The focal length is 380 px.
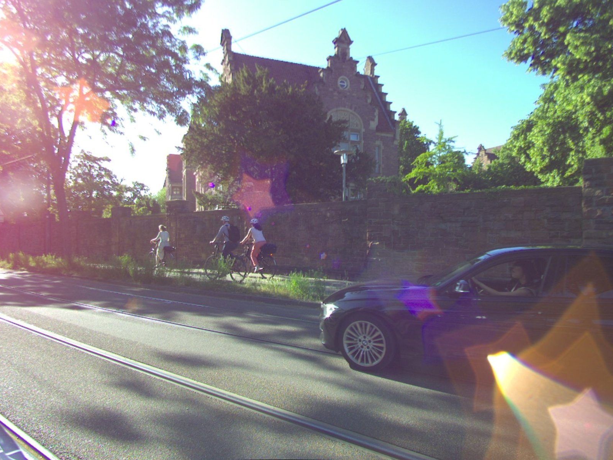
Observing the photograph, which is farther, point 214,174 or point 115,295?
point 214,174

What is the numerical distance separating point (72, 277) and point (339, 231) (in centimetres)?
1007

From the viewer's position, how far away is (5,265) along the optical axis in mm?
18651

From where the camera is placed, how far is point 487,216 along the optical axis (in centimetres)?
912

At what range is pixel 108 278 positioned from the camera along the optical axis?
12.4 m

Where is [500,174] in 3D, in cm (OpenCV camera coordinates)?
(3557, -984, 7231)

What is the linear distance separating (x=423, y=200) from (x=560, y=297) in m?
6.24

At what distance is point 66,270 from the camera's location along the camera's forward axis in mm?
14587

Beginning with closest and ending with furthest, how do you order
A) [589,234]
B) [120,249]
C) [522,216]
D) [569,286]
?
[569,286]
[589,234]
[522,216]
[120,249]

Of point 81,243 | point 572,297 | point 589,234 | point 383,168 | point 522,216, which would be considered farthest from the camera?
point 383,168

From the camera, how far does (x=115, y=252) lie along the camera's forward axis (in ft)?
61.7

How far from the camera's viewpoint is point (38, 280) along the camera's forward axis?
13.8 m

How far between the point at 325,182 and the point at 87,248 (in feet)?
45.0

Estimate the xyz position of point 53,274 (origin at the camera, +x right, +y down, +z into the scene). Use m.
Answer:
(-10.05, 1.73, 14.67)

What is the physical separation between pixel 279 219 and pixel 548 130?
36.0ft

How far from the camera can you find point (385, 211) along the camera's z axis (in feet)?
34.2

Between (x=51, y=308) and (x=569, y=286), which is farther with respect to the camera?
(x=51, y=308)

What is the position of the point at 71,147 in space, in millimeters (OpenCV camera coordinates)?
(-9124, -3120, 14361)

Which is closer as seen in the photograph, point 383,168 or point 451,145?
point 383,168

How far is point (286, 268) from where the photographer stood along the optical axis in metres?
12.5

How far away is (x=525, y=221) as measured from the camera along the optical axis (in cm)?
866

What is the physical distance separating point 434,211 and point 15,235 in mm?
30371

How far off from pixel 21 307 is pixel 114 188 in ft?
130
